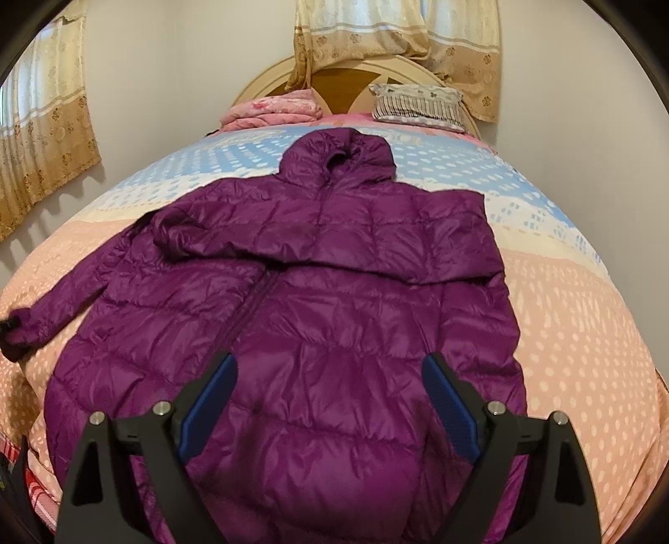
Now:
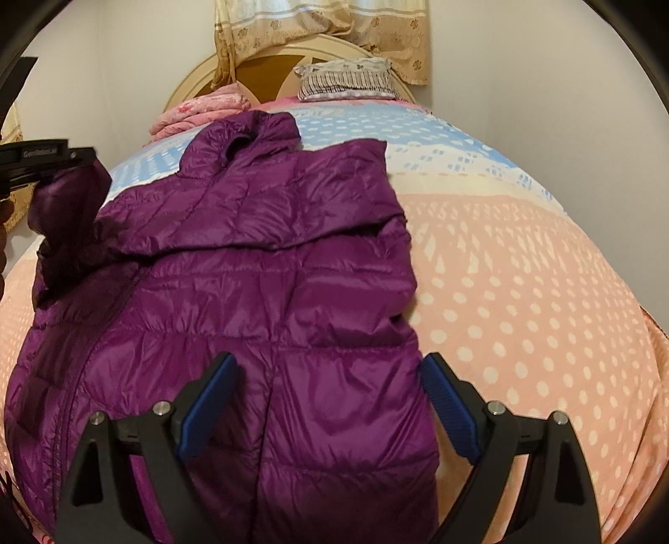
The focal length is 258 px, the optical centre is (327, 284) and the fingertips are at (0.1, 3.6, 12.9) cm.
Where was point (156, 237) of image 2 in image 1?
[291, 245]
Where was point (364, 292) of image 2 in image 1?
[492, 335]
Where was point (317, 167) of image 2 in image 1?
[439, 213]
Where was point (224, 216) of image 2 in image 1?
[362, 241]
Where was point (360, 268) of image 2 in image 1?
[486, 315]
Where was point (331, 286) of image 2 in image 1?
[469, 326]
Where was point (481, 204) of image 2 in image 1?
[551, 266]
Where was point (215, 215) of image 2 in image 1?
[352, 237]
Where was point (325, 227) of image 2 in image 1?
[452, 273]
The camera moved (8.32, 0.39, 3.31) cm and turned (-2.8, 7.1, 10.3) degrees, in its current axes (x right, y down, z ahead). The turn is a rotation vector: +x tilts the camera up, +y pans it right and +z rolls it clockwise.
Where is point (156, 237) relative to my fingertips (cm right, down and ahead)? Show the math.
In image 1: (291, 245)
Lens distortion: too large to triangulate
Depth ≈ 18.6 cm
Right of the camera ≈ -14.9 cm
Down from the camera ≈ -4.1 cm
From the fingertips = (right, down, depth) - fingertips = (-14.9, -4.1, 18.6) - (0.1, 3.6, 12.9) = (-15.0, -7.7, 5.7) cm
Is that point where the fingertips would close? no
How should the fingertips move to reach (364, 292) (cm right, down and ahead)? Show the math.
In image 1: (492, 335)
Lens distortion: too large to triangulate
Depth ≈ 13.8 cm
Right of the camera = (x - centre x) · depth / focal length = (364 - 327) · 13.8 / 258 = 2.0 cm
Down from the camera = (y - centre y) · depth / focal length = (292 - 284) · 13.8 / 258 = 0.4 cm
From the fingertips = (right, down, depth) - fingertips = (2.0, 0.4, 13.8) - (0.1, 3.6, 12.9) = (1.9, -3.2, 0.9) cm
Is that point where the fingertips would close? no
